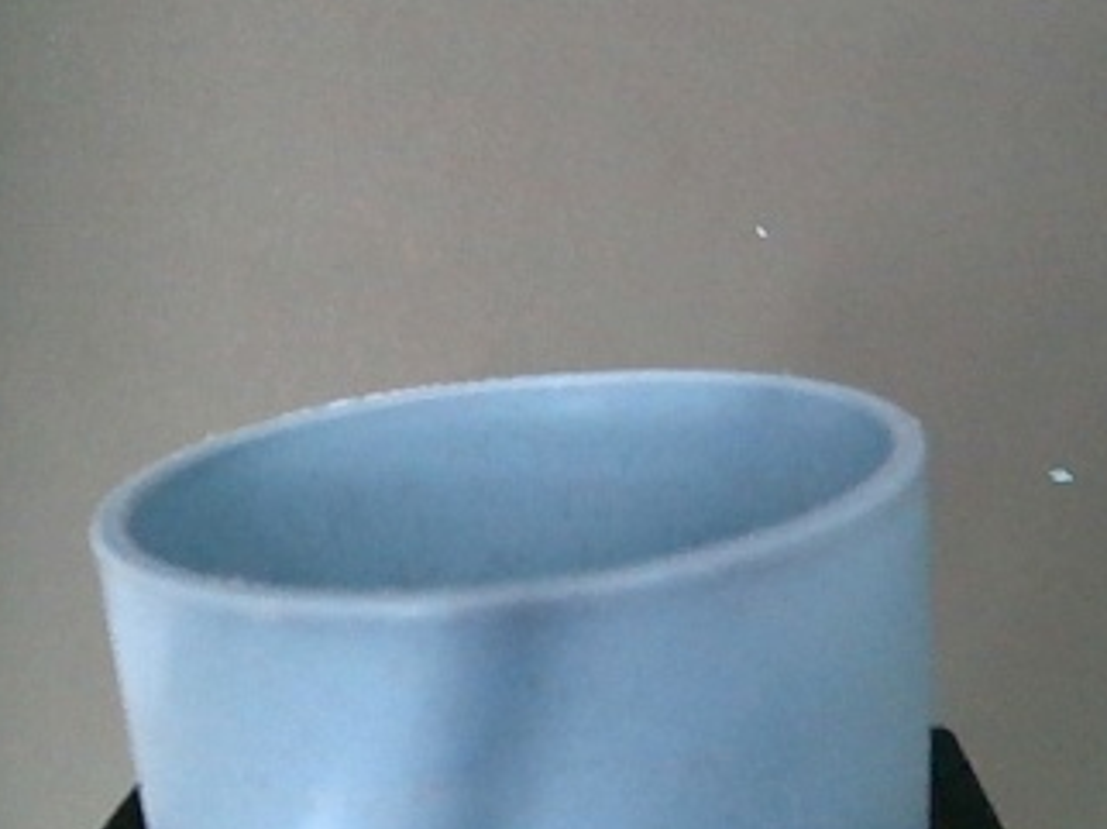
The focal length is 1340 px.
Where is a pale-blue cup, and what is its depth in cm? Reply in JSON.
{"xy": [527, 679], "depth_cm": 9.3}
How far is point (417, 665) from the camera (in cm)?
9.4
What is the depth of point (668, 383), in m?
0.172
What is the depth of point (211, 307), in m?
0.521
